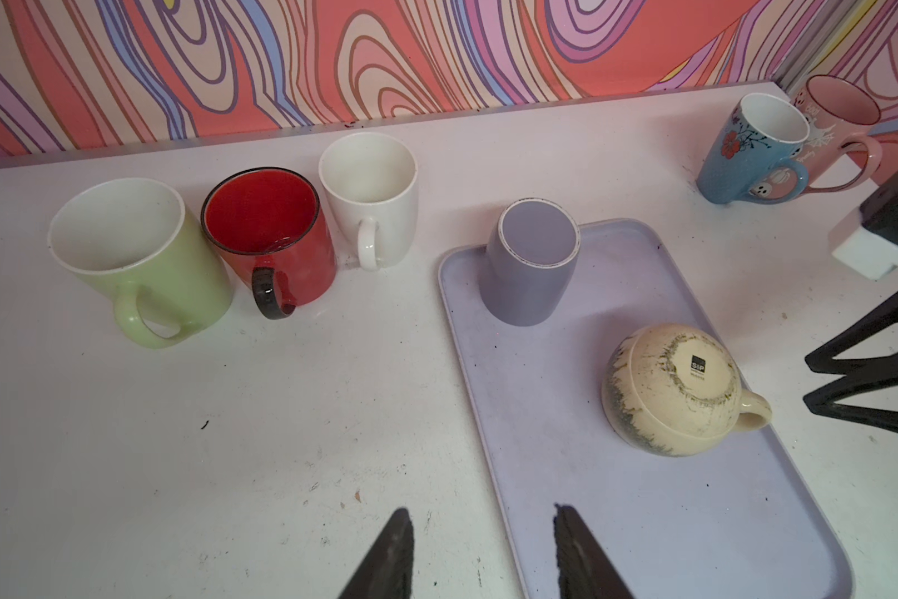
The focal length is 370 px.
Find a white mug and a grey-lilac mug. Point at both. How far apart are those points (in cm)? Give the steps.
White mug: at (367, 167), depth ~ 35.3 cm
Grey-lilac mug: at (534, 242), depth ~ 32.2 cm
Difference across the image ~ 17.0 cm
Depth difference = 35.3 - 32.2 = 3.1 cm
Distance = sqrt(difference across the image**2 + depth difference**2) = sqrt(17.0**2 + 3.1**2) = 17.3 cm
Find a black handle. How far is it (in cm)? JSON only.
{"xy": [275, 311], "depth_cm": 29.5}
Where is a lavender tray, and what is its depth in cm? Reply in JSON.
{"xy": [709, 526], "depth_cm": 31.6}
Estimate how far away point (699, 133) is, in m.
0.571
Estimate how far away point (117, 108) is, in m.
0.418
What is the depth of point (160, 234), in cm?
31.0
